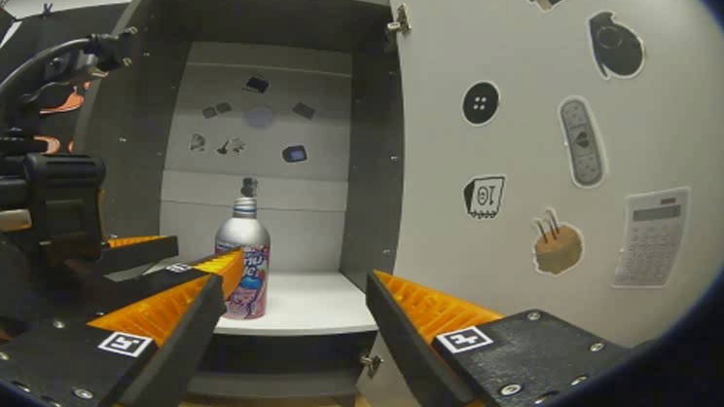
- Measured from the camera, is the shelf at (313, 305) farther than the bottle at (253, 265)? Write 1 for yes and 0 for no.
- 1
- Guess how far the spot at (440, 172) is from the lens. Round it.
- The depth of the spot at (440, 172) is 30 cm.
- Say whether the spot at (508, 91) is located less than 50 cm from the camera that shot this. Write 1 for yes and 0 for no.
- 1
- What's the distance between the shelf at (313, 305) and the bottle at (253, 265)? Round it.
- Straight-line distance, the shelf at (313, 305) to the bottle at (253, 265): 15 cm.
